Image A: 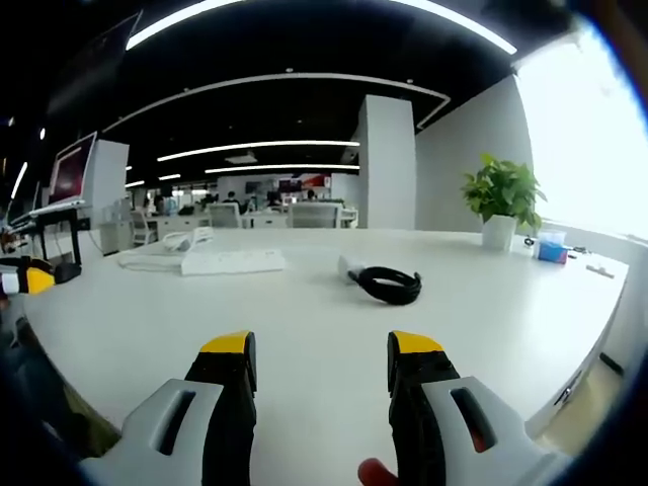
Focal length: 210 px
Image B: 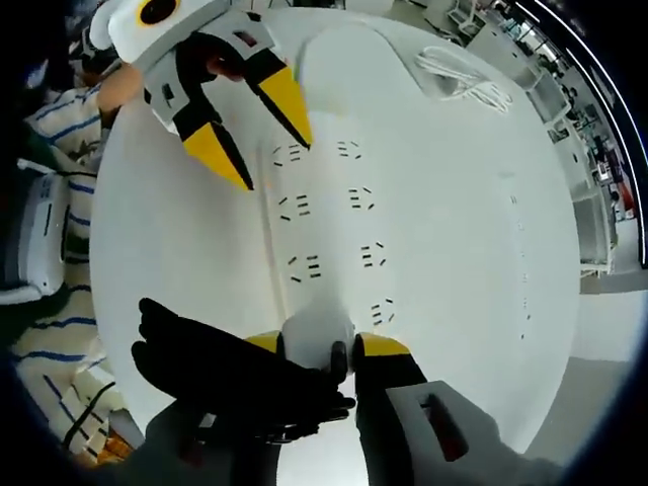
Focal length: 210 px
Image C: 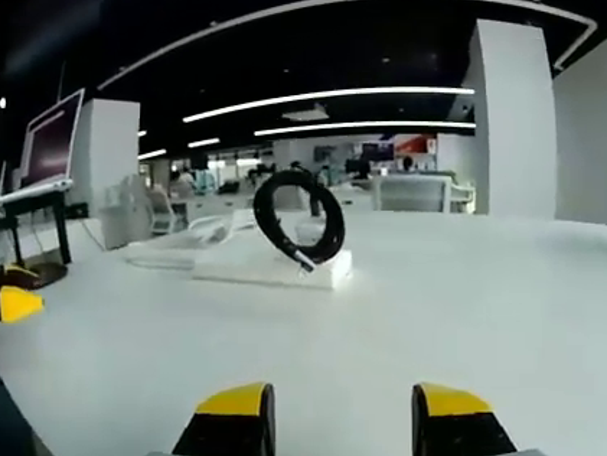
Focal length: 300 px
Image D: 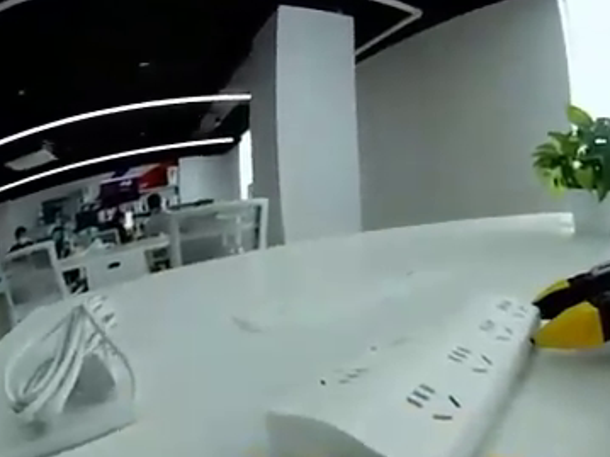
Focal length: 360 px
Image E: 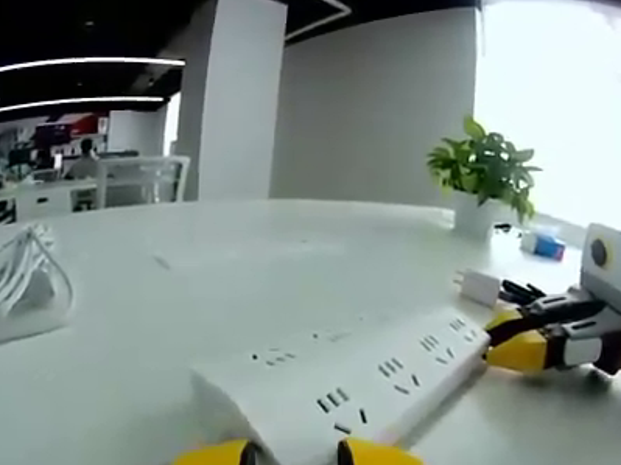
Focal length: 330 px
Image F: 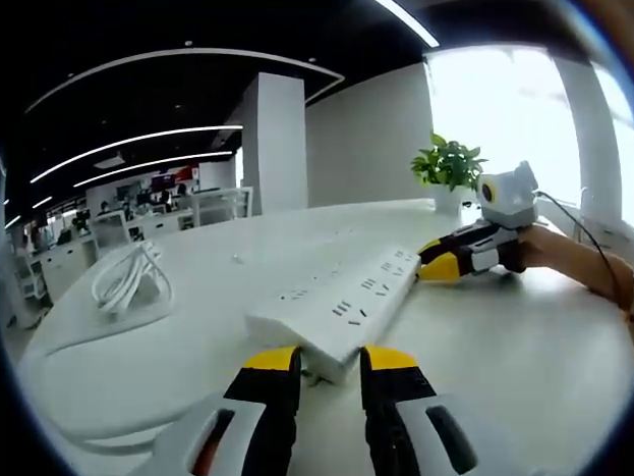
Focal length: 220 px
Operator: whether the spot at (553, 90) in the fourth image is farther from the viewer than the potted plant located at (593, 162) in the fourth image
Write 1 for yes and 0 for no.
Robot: 1
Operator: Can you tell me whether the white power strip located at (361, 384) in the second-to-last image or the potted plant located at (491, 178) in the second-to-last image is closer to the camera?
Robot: Pretty sure it's the white power strip.
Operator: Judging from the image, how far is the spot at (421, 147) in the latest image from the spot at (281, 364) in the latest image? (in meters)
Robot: Best guess: 2.641 m.
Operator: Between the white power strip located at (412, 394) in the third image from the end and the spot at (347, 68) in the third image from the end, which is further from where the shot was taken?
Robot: The farther one is the spot at (347, 68) in the third image from the end.
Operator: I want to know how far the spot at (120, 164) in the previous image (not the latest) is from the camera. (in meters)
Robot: 1.275 m, roughly.
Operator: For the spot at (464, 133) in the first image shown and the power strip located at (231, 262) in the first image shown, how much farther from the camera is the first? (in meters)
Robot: Roughly 1.827 m farther from the camera.
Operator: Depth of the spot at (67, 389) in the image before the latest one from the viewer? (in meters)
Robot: Somewhere near 0.140 m.
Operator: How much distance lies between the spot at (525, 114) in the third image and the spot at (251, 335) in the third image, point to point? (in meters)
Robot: Just about 3.094 m.
